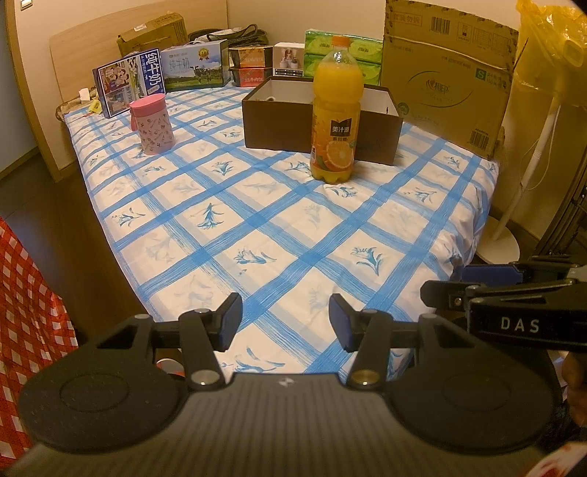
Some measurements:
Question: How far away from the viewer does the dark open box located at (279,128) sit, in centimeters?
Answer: Maybe 56.4 centimetres.

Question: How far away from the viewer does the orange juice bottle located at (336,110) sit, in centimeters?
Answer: Maybe 42.5 centimetres.

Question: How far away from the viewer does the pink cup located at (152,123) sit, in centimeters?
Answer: Maybe 56.3 centimetres.

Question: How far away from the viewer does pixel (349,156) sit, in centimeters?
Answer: Maybe 49.0 centimetres.

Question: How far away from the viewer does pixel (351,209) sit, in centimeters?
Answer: Maybe 46.3 centimetres.

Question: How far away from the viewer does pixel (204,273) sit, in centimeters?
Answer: Maybe 36.6 centimetres.

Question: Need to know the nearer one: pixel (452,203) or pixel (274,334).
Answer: I'd say pixel (274,334).

